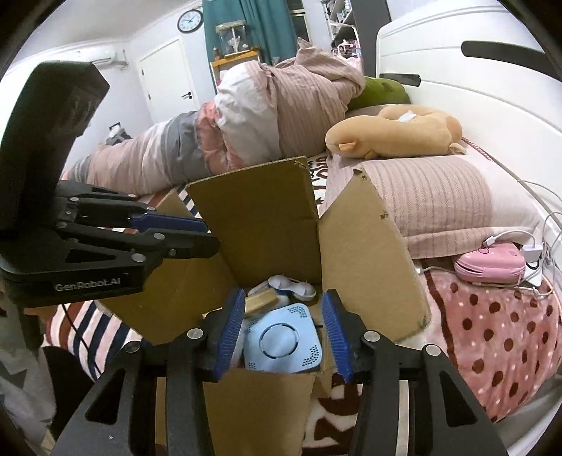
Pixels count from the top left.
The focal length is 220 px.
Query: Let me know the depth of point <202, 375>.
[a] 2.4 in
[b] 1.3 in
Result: [a]
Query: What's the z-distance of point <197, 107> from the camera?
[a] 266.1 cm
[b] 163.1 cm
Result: [a]
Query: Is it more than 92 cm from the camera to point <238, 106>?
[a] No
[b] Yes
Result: [a]
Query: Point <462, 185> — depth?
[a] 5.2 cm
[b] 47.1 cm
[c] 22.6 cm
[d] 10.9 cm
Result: [c]
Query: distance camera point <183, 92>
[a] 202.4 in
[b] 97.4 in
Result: [b]
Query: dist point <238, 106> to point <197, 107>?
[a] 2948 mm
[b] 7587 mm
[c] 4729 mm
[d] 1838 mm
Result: [a]
